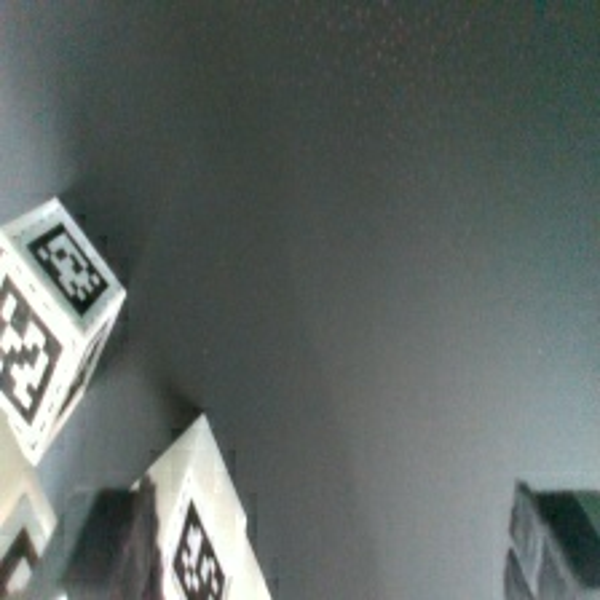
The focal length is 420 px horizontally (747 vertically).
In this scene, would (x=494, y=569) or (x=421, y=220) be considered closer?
(x=421, y=220)

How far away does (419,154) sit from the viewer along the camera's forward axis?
149 mm

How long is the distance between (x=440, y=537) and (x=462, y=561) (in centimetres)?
1.1

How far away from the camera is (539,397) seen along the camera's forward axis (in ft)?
0.540

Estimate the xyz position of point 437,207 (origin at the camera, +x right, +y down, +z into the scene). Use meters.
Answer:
(0.048, -0.018, 0.152)

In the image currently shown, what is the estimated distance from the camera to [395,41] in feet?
0.469

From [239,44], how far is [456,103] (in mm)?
75

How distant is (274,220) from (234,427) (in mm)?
48

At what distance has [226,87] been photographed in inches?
5.68

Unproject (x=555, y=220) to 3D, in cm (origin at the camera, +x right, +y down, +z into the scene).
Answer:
(9.1, -1.5, 15.4)

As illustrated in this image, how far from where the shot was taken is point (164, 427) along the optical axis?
0.163m

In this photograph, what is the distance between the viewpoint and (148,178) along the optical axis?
0.148 metres

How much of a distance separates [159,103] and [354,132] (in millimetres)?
67

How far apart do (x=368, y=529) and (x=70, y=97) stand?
142mm

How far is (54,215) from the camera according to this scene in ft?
0.470

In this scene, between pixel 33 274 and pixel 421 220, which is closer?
pixel 33 274

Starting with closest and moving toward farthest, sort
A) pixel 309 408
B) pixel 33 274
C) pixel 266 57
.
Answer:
pixel 33 274 < pixel 266 57 < pixel 309 408

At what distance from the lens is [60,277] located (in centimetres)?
13.2

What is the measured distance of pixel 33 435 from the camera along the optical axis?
13.0 centimetres

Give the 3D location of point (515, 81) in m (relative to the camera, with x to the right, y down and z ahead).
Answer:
(0.072, -0.041, 0.146)

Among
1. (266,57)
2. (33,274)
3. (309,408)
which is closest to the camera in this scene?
(33,274)

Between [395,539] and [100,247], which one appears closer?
[100,247]

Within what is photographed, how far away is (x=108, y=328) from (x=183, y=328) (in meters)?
0.025
